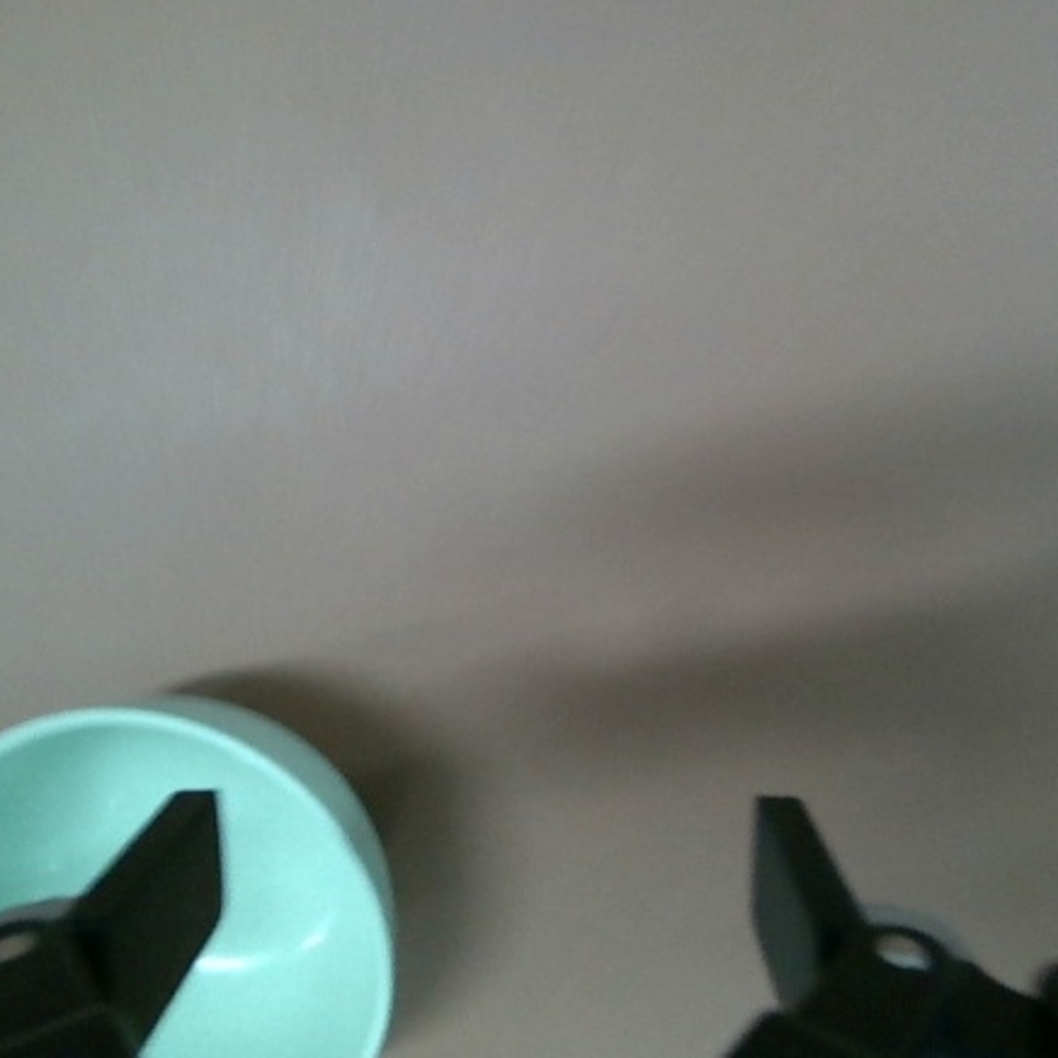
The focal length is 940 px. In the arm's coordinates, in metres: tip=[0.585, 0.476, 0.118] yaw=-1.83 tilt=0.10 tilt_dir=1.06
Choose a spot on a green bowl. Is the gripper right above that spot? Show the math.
Green bowl: pixel (32, 814)
Where the gripper would land: (558, 639)
Gap right in the image ≈ -0.154 m
Gap up in the image ≈ -0.047 m
Image right, in the arm's axes = (cos(yaw), sin(yaw)) = (cos(-1.83), sin(-1.83)) = (-0.256, -0.967)
Image up, in the arm's axes = (-sin(yaw), cos(yaw)) = (0.967, -0.256)
Move = gap right · image right + gap up · image up = -0.154 · (-0.256, -0.967) + (-0.047) · (0.967, -0.256) = (-0.006, 0.161) m
Goal = tip + move = (0.585, 0.476) + (-0.006, 0.161) = (0.579, 0.637) m
Distance to move = √((-0.006)² + 0.161²) = 0.161 m
Lined up (within 0.02 m)? 0.161 ≥ 0.02, so no
